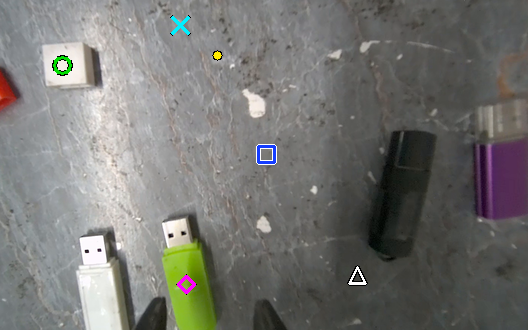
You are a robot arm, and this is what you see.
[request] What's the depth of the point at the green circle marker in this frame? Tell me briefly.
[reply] It's about 3.6 inches away.
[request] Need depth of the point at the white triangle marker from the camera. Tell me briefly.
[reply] It's about 5.3 inches away.
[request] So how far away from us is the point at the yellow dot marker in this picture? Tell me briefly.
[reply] Somewhere near 4.3 inches.
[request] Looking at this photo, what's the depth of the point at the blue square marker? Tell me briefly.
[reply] Depth: 4.7 inches.
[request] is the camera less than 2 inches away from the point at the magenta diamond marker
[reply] No
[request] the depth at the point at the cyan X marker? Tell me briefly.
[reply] Its depth is about 4.1 inches.
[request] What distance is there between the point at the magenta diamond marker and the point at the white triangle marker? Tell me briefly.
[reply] The distance is about 3.3 inches.
